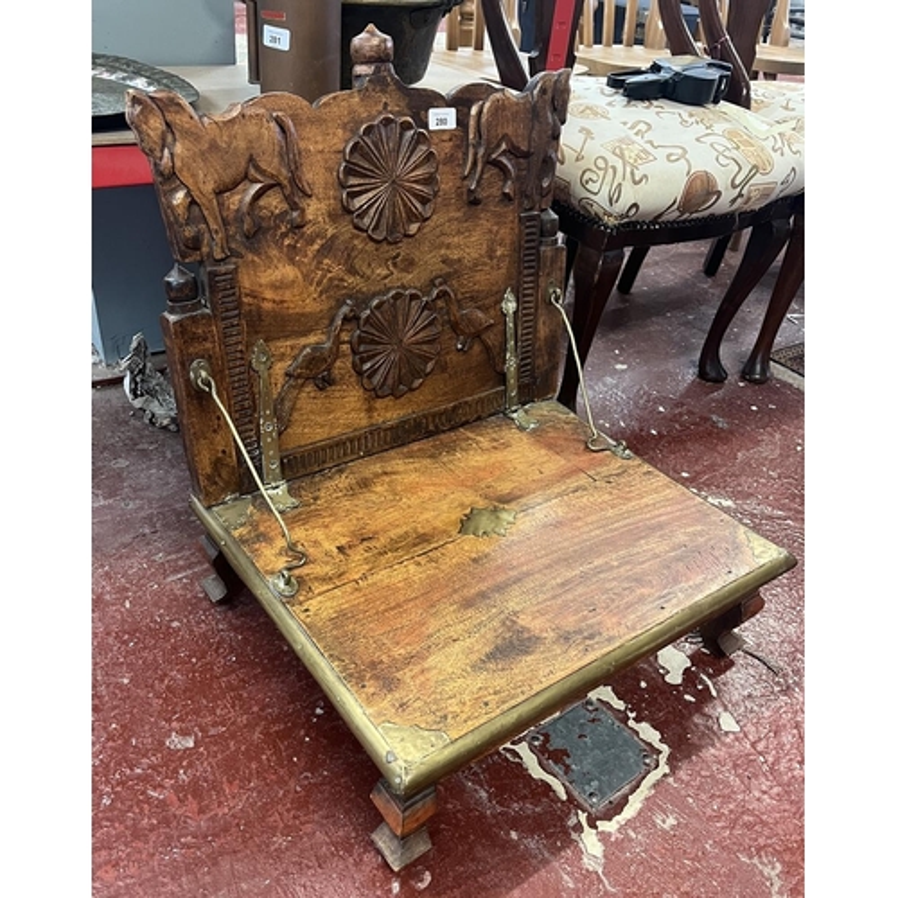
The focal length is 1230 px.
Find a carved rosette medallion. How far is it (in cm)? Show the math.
Pixel: (390, 178)
Edge pixels: (387, 241), (392, 115)
Size in the image = sqrt((392 - 387)**2 + (241 - 115)**2) = 126 px
True size ~ 12.3 cm
Distance = focal length * true size / size in the image = 1230 * 12.3 / 126 = 120.1 cm
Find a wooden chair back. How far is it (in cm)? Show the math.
Pixel: (354, 266)
Edge pixels: (175, 385), (566, 101)
Size in the image = sqrt((566 - 175)**2 + (385 - 101)**2) = 483 px
True size ~ 48.5 cm
Distance = focal length * true size / size in the image = 1230 * 48.5 / 483 = 123.5 cm
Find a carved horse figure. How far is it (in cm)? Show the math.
Pixel: (230, 167)
Edge pixels: (126, 112), (309, 194)
Size in the image = sqrt((309 - 126)**2 + (194 - 112)**2) = 201 px
True size ~ 18.2 cm
Distance = focal length * true size / size in the image = 1230 * 18.2 / 201 = 111.4 cm
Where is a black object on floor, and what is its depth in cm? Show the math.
Pixel: (593, 755)
Edge pixels: (541, 726), (640, 780)
Size in the image = sqrt((640 - 541)**2 + (780 - 726)**2) = 113 px
True size ~ 11.3 cm
Distance = focal length * true size / size in the image = 1230 * 11.3 / 113 = 123.0 cm
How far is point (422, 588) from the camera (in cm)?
117.3
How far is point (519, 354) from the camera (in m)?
1.411
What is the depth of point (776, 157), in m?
1.594
